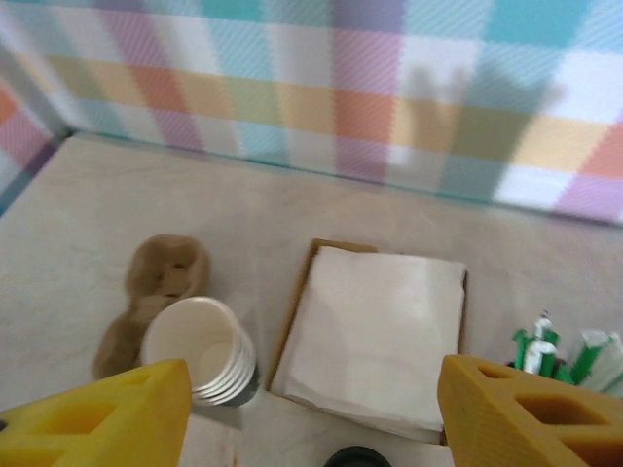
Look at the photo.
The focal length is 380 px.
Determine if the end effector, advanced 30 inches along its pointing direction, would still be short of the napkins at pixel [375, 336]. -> No.
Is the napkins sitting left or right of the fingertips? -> right
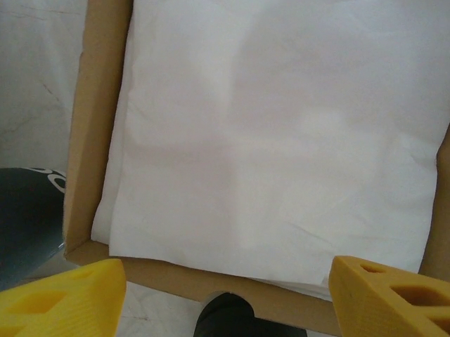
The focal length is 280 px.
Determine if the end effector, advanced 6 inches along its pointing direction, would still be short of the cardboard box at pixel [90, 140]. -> No.
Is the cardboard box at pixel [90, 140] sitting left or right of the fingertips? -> left
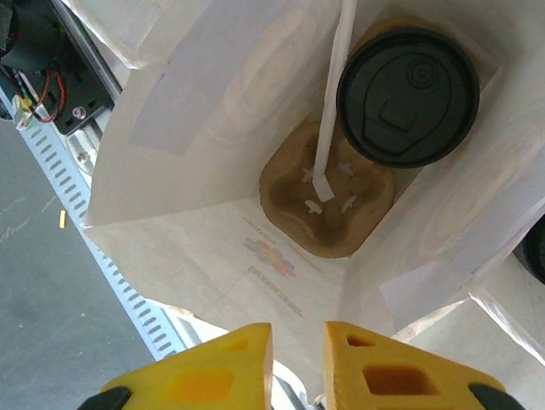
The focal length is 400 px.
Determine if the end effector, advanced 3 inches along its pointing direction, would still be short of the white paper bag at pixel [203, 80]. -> Yes.
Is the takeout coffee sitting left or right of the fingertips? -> right
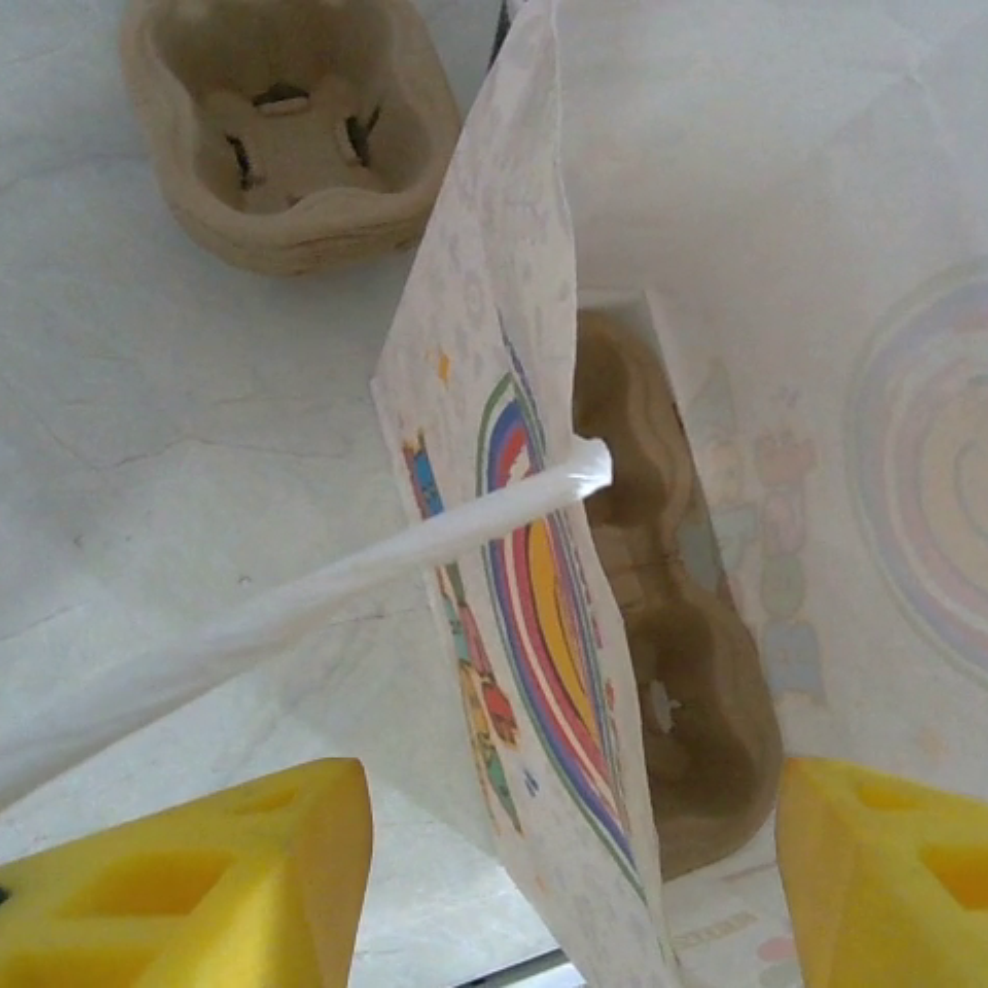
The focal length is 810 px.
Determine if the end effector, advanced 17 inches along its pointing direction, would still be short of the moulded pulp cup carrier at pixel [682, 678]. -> No.
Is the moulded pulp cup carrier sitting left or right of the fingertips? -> right
